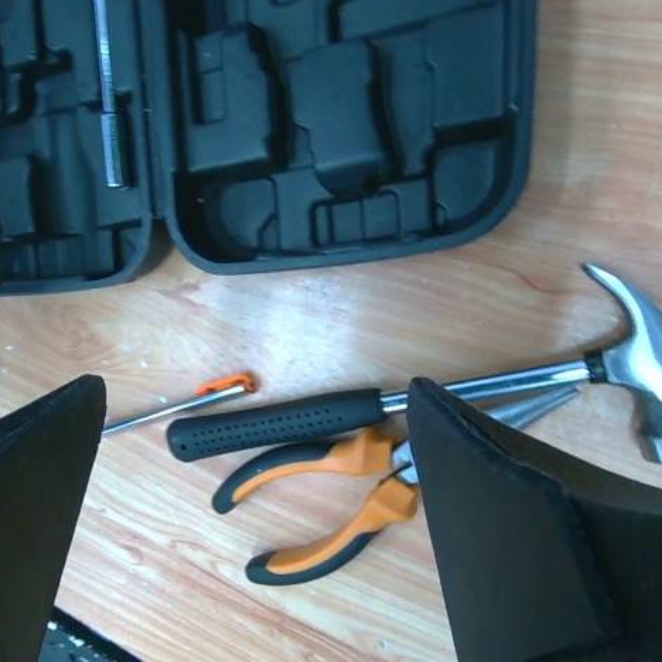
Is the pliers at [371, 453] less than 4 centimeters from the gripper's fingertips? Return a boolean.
False

